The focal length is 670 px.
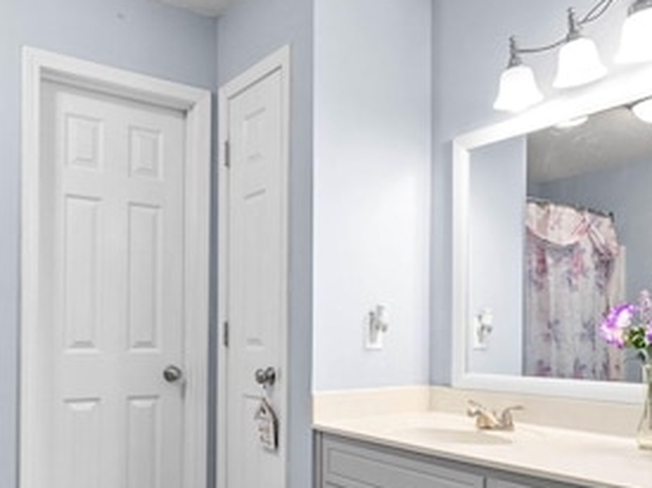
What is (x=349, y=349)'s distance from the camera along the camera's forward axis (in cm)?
237

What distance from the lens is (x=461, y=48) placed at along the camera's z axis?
262 centimetres

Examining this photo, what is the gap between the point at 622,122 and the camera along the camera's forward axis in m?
2.10

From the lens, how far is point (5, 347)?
2351 mm

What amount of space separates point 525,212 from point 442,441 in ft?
2.75

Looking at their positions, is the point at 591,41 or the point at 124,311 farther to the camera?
the point at 124,311

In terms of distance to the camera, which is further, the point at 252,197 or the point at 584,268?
the point at 252,197

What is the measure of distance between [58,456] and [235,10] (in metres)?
1.93

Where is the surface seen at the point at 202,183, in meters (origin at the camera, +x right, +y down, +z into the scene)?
(-0.52, -0.24, 2.88)

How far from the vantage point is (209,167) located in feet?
9.51

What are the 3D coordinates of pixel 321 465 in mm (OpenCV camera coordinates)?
(-16, 753, 2199)

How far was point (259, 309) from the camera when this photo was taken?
2.55 meters

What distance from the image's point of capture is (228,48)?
9.60ft

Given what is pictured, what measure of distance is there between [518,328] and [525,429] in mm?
350

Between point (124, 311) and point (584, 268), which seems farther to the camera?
point (124, 311)

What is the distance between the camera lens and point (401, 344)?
8.26 ft

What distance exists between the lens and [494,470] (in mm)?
1611

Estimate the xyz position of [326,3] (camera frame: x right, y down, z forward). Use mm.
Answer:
(-1, -821, 2464)

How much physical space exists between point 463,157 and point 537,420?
991 mm

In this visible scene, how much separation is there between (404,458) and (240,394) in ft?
3.07

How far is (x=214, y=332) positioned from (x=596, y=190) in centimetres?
157
